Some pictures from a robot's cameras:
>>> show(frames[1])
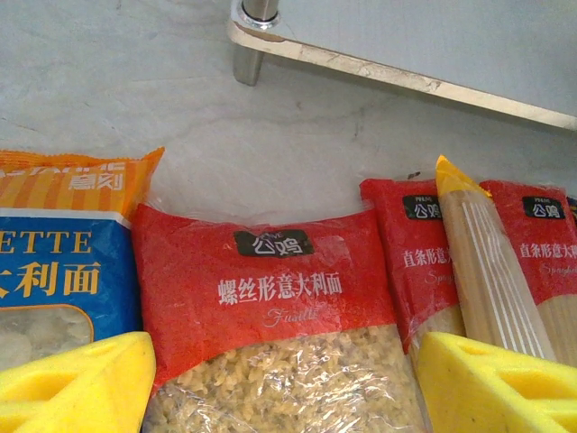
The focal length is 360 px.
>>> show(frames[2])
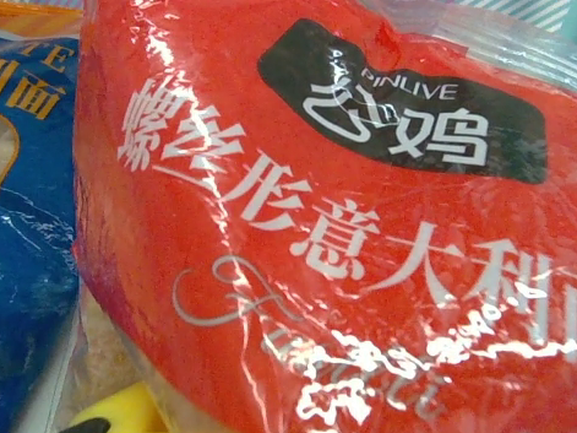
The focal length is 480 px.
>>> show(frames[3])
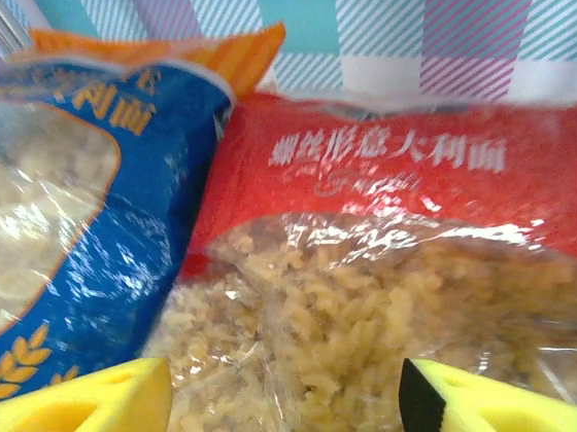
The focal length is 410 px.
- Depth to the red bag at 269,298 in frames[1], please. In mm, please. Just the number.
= 196
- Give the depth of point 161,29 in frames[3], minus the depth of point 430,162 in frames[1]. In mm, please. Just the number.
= 189
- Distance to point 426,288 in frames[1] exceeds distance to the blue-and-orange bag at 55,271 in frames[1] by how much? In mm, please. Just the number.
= 77
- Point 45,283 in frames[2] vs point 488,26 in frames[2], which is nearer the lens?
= point 45,283 in frames[2]
